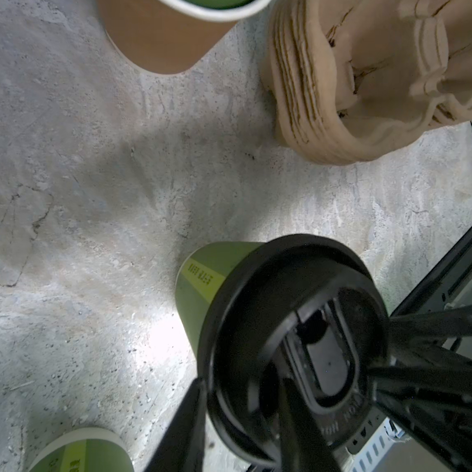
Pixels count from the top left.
Q1. In the wrist cam, what up/down offset separates the end effector's pointing axis from the black round plastic sip lid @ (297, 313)? I need it in millimeters. No need to be exact.
A1. 25 millimeters up

